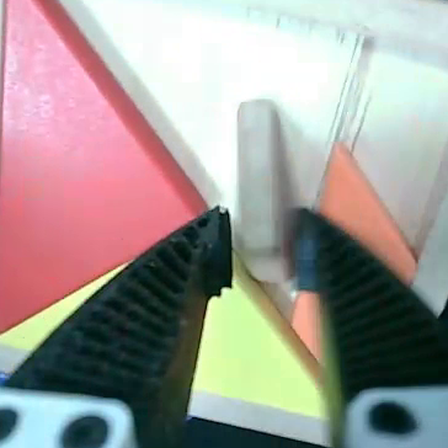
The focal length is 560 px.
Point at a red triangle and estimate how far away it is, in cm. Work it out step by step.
Location: (92, 188)
Endpoints: (1, 147), (169, 154)
Apparent size = √((169 - 1)² + (154 - 147)²) = 168 px
Physical size ≈ 4.0 cm
Depth = focal length · physical size / apparent size = 560 · 4.0 / 168 = 13.3 cm
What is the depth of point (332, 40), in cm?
12.3
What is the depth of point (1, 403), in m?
0.07
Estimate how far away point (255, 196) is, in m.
0.13
